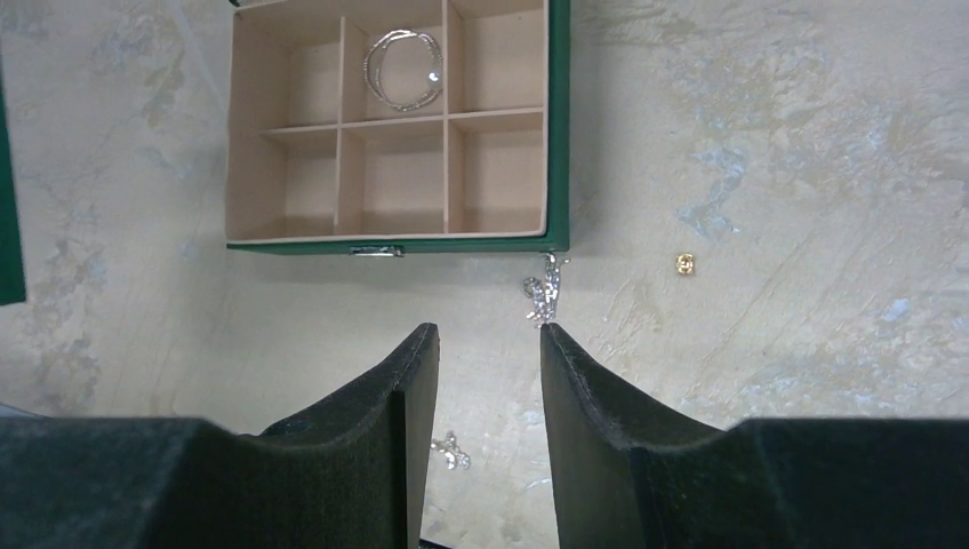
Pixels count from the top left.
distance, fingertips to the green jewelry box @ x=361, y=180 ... 25.4 cm
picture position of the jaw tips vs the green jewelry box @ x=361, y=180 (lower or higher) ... lower
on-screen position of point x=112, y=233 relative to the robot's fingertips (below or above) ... above
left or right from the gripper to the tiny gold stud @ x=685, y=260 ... right
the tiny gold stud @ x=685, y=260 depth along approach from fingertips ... 11.9 cm
